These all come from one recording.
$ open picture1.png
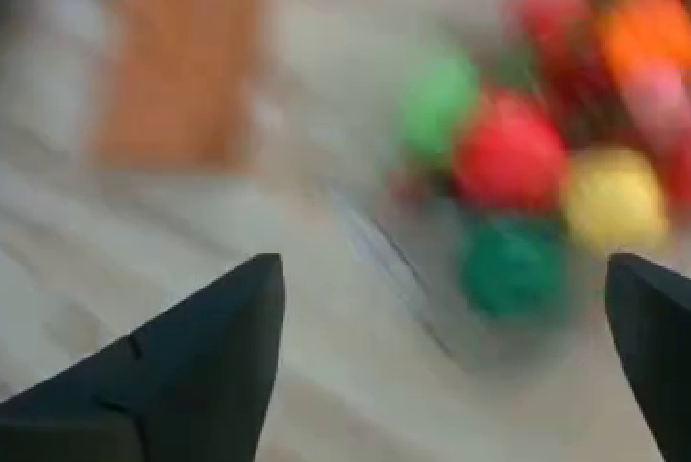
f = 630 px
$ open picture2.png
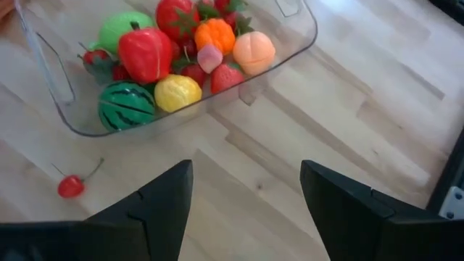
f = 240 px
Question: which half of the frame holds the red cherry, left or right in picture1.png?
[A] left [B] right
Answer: B

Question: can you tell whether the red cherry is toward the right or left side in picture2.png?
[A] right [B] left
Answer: B

